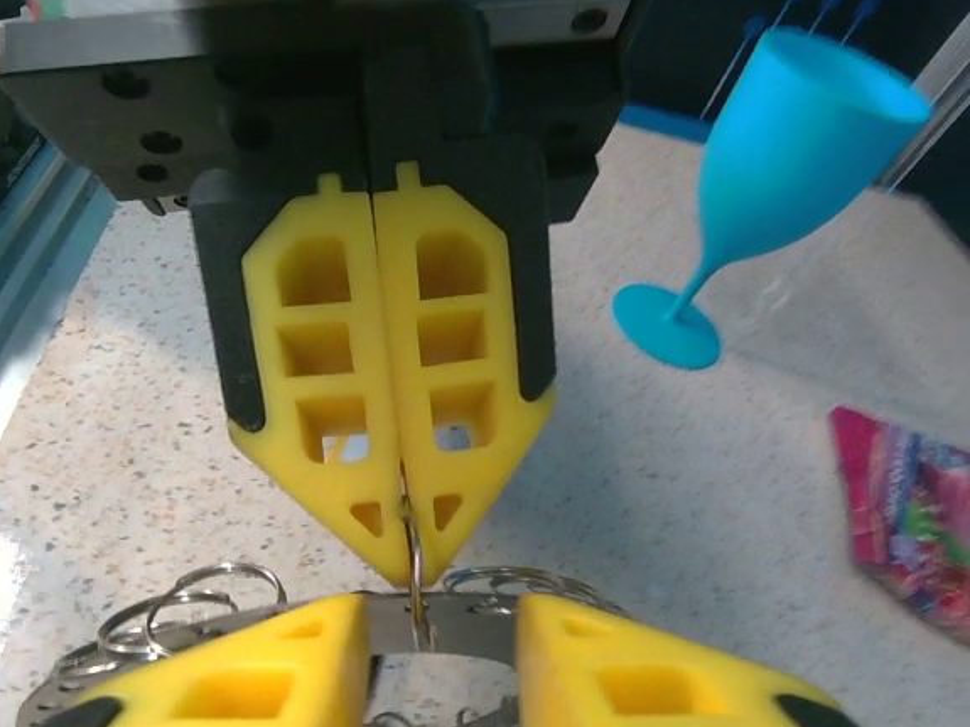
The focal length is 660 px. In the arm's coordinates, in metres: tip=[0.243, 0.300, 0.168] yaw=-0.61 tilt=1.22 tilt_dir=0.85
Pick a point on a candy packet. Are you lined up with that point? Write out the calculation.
Candy packet: pixel (908, 481)
Where the gripper would land if it went straight down: below the image
Offset right in the image ~ 0.290 m
Offset up in the image ~ 0.155 m
Image right, in the arm's axes = (cos(yaw), sin(yaw)) = (cos(-0.61), sin(-0.61)) = (0.820, -0.573)
Image up, in the arm's axes = (-sin(yaw), cos(yaw)) = (0.573, 0.820)
Move = offset right * image right + offset up * image up = 0.290 * (0.820, -0.573) + 0.155 * (0.573, 0.820) = (0.327, -0.039) m
Target = tip + move = (0.243, 0.300) + (0.327, -0.039) = (0.570, 0.261) m
Distance to move = sqrt(0.327**2 + (-0.039)**2) = 0.329 m
Lined up (within 0.02 m)? 0.329 >= 0.02, so no
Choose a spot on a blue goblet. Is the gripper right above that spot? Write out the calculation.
Blue goblet: pixel (813, 118)
Where the gripper would land if it went straight down: below the image
Offset right in the image ~ 0.167 m
Offset up in the image ~ 0.236 m
Image right, in the arm's axes = (cos(yaw), sin(yaw)) = (cos(-0.61), sin(-0.61)) = (0.820, -0.573)
Image up, in the arm's axes = (-sin(yaw), cos(yaw)) = (0.573, 0.820)
Move = offset right * image right + offset up * image up = 0.167 * (0.820, -0.573) + 0.236 * (0.573, 0.820) = (0.272, 0.098) m
Target = tip + move = (0.243, 0.300) + (0.272, 0.098) = (0.515, 0.398) m
Distance to move = sqrt(0.272**2 + 0.098**2) = 0.289 m
Lined up (within 0.02 m)? 0.289 >= 0.02, so no
